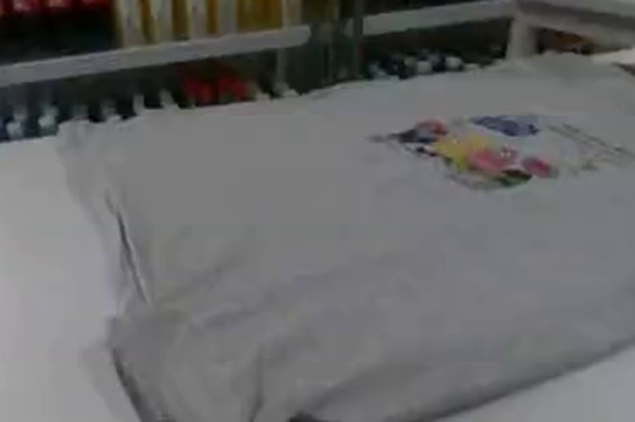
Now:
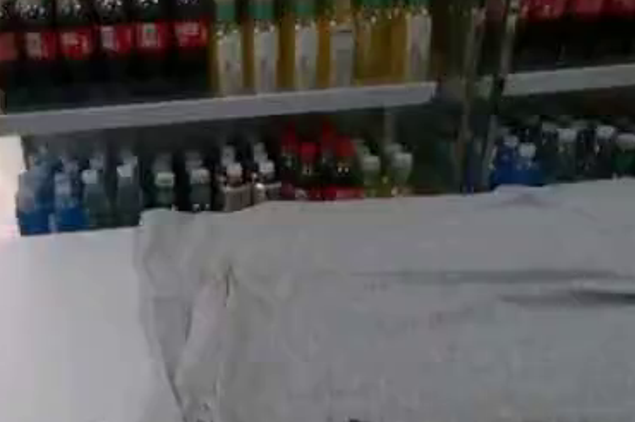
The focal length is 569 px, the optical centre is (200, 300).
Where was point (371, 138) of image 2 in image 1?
[265, 79]
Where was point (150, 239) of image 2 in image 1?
[67, 143]
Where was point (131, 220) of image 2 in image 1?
hidden
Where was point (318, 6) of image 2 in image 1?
out of view
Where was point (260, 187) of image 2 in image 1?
hidden
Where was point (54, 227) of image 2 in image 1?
out of view
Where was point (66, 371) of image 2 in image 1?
[19, 212]
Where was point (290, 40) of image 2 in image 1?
out of view
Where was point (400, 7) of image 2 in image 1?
out of view
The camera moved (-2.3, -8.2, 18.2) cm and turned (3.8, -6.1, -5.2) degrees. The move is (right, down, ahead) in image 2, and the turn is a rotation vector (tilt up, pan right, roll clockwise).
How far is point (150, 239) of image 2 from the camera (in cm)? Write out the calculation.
Match in image 1: (67, 143)
Lens distortion: small
With the camera's turn undone = (67, 143) rotated by (-3.8, 6.1, 5.2) degrees = (144, 177)
Disparity in y = 177 - 239 = -62 px
Pixels from centre = 177 - 300 = -123 px
Depth = (focal length * move down - pixels from centre * move ahead) / disparity = (569 * (-8.2) - (-123) * 18.2) / (-62) = (-4665.8 - (-2238.6)) / (-62) = -2427.2 / (-62) = 39.1 cm
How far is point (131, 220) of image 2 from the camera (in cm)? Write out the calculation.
Match in image 1: hidden, so can't triangulate
Depth ~ 121.6 cm
